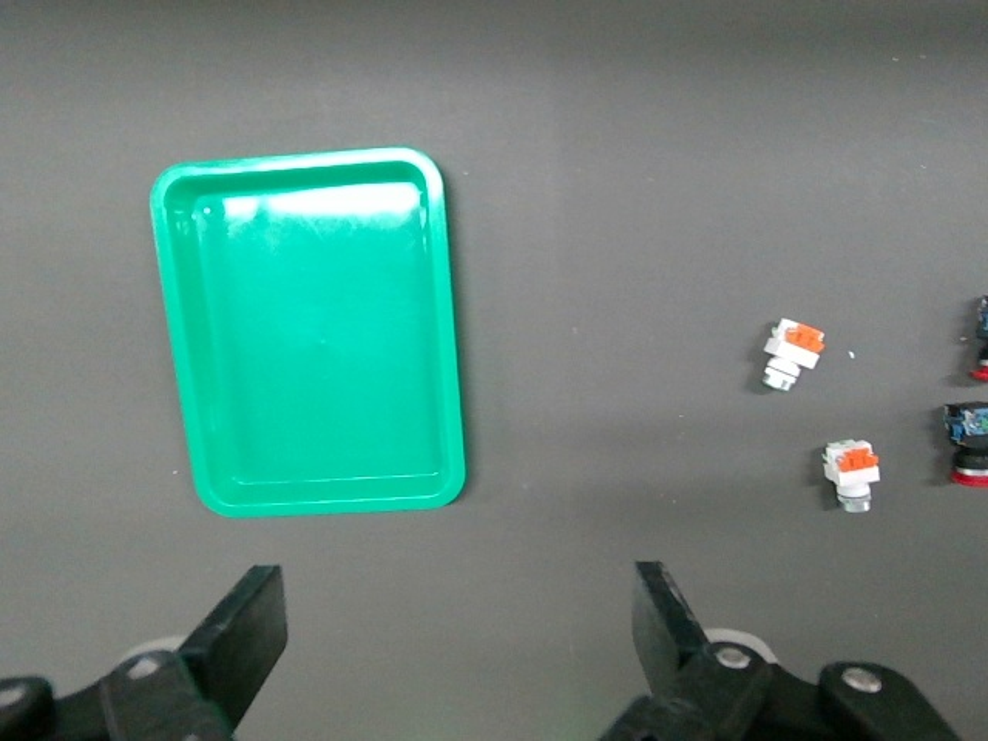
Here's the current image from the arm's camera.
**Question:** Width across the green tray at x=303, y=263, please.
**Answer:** 262 mm.

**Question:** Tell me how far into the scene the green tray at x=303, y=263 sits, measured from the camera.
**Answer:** 564 mm.

